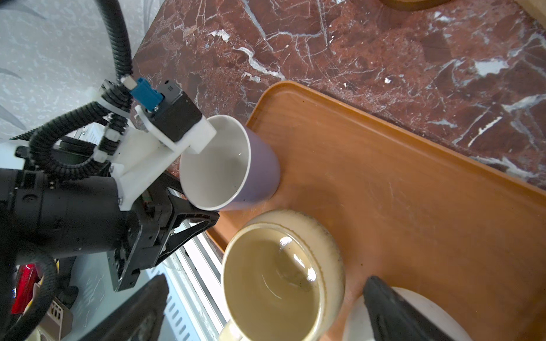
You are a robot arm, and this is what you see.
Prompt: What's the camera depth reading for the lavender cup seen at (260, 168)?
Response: Approximately 19.5cm

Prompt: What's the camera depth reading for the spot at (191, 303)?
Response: Approximately 27.8cm

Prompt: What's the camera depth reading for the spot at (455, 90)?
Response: Approximately 19.8cm

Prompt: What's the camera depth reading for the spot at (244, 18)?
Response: Approximately 31.9cm

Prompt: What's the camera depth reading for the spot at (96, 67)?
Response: Approximately 46.1cm

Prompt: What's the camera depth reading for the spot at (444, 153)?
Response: Approximately 18.3cm

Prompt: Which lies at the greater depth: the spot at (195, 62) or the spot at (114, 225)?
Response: The spot at (195, 62)

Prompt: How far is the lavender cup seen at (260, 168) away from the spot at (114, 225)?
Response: Approximately 12.5cm

